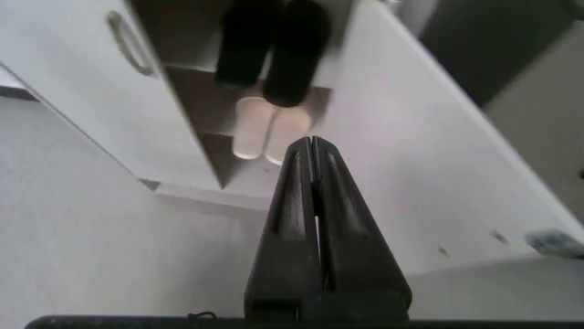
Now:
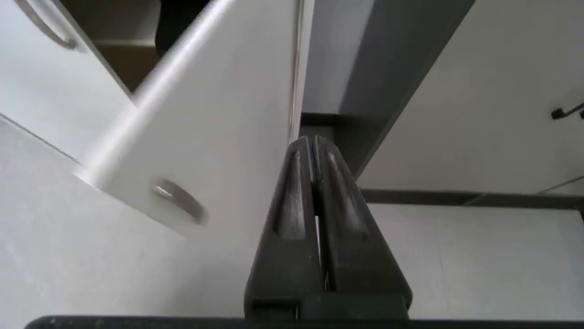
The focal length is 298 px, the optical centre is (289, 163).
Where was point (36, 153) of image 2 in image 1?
[77, 145]
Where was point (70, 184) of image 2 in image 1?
[105, 178]
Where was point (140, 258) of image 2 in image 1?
[163, 256]
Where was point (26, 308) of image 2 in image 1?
[54, 290]
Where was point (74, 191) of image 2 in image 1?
[108, 185]
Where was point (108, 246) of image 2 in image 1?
[134, 241]
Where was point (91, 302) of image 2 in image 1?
[113, 292]
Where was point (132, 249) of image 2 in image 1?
[156, 246]
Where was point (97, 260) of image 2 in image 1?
[122, 254]
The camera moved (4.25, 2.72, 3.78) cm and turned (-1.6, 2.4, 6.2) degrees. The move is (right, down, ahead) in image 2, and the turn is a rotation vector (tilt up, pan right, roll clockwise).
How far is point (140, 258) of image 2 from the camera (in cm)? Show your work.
In image 1: (163, 256)
Lens distortion: small
Corrected for the turn = (163, 256) rotated by (1.6, -2.4, -6.2) degrees = (160, 262)
Parallax in x = 160 - 140 = 20 px
Pixels from centre = 160 - 289 = -129 px
Depth = (focal length * move right - pixels from centre * move ahead) / parallax = (298 * 4.25 - (-129) * 3.78) / 20 = (1266.5 - (-487.62)) / 20 = 1754.12 / 20 = 87.7 cm
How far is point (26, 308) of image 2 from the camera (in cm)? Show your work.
In image 1: (54, 290)
Lens distortion: small
Corrected for the turn = (54, 290) rotated by (1.6, -2.4, -6.2) degrees = (52, 310)
Parallax in x = 52 - 26 = 26 px
Pixels from centre = 52 - 289 = -237 px
Depth = (focal length * move right - pixels from centre * move ahead) / parallax = (298 * 4.25 - (-237) * 3.78) / 26 = (1266.5 - (-895.86)) / 26 = 2162.36 / 26 = 83.2 cm
